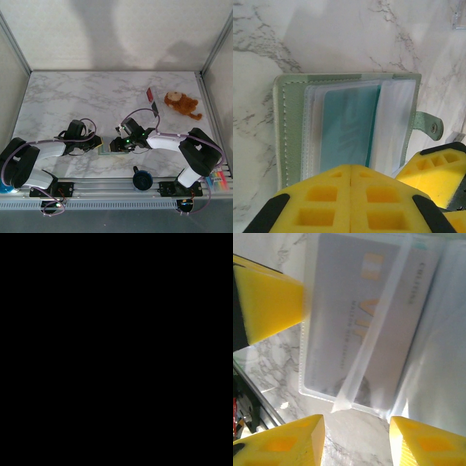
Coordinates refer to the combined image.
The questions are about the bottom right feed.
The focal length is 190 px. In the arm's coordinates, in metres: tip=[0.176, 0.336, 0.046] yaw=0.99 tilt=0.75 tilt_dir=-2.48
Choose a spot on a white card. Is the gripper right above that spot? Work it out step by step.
White card: pixel (346, 320)
Going straight down, the gripper lands at: (387, 405)
Error right in the picture ≈ -0.016 m
Error up in the picture ≈ 0.049 m
Picture right, in the arm's axes = (cos(yaw), sin(yaw)) = (cos(0.99), sin(0.99)) = (0.549, 0.836)
Picture up, in the arm's axes = (-sin(yaw), cos(yaw)) = (-0.836, 0.549)
Move = error right × picture right + error up × picture up = -0.016 × (0.549, 0.836) + 0.049 × (-0.836, 0.549) = (-0.050, 0.014) m
Target = tip + move = (0.176, 0.336) + (-0.050, 0.014) = (0.126, 0.350) m
Length of the move = √((-0.050)² + 0.014²) = 0.052 m
Lined up (within 0.02 m)? 0.052 ≥ 0.02, so no
